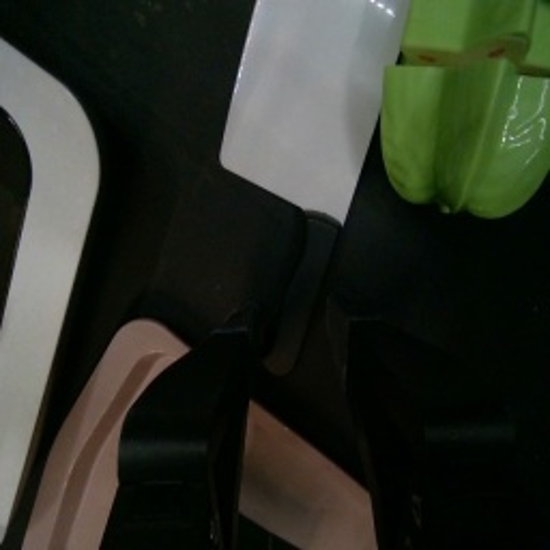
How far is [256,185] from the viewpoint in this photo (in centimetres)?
13.1

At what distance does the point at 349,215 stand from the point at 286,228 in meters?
0.024

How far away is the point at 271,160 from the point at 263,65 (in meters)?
0.025

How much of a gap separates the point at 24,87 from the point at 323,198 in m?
0.101

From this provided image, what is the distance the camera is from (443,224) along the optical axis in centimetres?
12.8

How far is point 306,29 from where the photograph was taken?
0.387 ft

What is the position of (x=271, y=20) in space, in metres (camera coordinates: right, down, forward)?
(-0.002, -0.067, 0.118)

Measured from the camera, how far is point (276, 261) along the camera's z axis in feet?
0.441

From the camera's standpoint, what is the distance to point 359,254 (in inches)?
5.24

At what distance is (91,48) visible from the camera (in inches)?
4.96

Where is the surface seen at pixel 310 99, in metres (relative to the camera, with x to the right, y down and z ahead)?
(0.012, -0.047, 0.122)

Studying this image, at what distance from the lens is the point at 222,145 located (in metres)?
0.129

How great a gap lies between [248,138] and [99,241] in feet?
0.231

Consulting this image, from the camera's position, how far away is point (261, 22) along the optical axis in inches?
4.67

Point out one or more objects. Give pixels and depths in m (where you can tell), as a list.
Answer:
- green toy pepper (467,110)
- cleaver (319,106): 0.122 m
- slim black handle (299,282)
